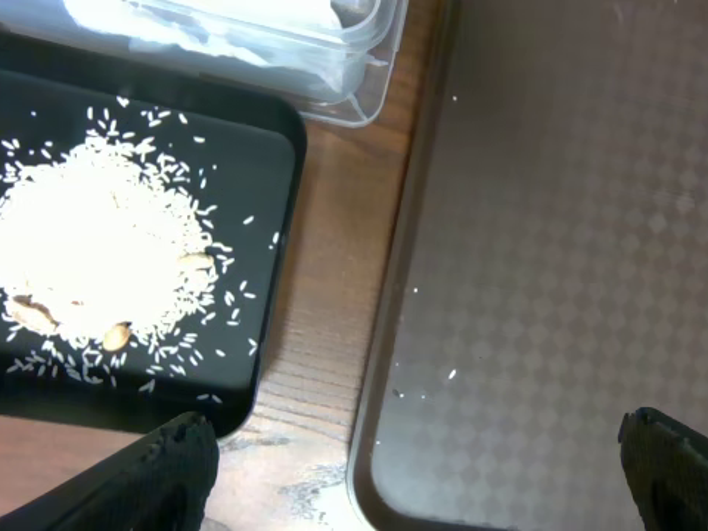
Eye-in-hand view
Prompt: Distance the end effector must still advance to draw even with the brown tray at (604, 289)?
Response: That'd be 211 millimeters.

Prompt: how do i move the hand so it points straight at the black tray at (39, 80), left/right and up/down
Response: The move is 215 millimeters left and 48 millimeters up.

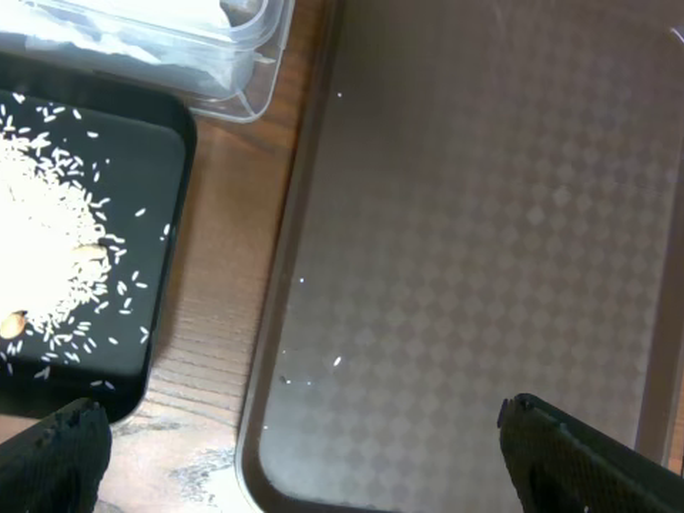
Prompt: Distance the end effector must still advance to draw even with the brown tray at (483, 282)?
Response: That'd be 210 millimeters.

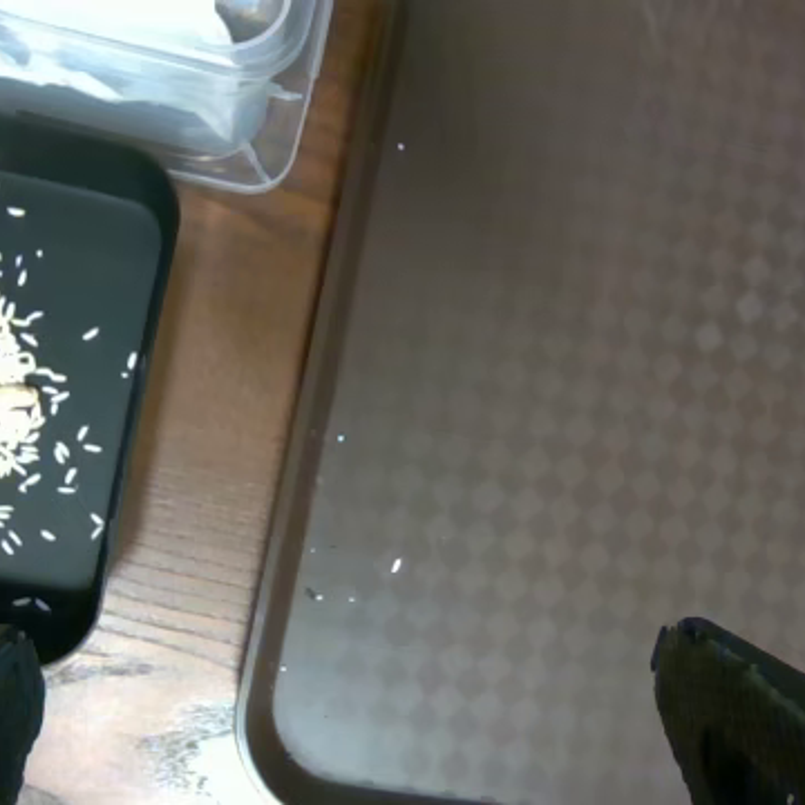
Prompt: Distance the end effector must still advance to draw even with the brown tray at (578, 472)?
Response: That'd be 201 millimeters.

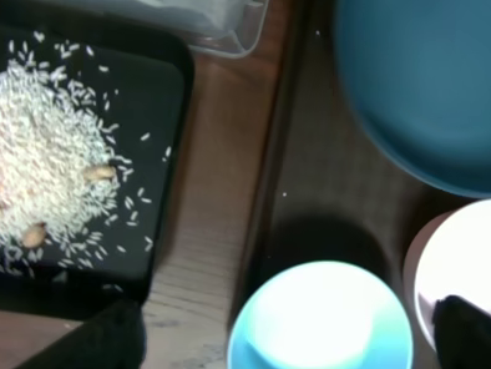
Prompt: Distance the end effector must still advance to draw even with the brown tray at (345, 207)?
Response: That'd be 196 millimeters.

